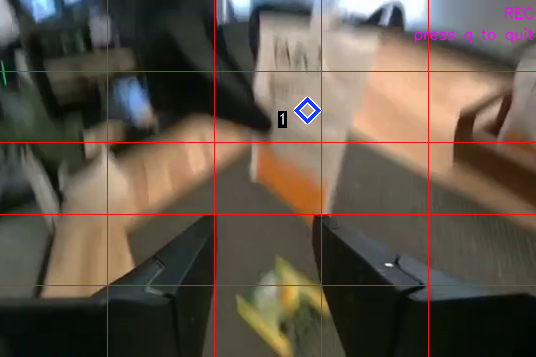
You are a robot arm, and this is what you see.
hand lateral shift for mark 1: 1.8 cm right.
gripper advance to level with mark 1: 4.9 cm.
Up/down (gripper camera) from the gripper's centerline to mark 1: Up.
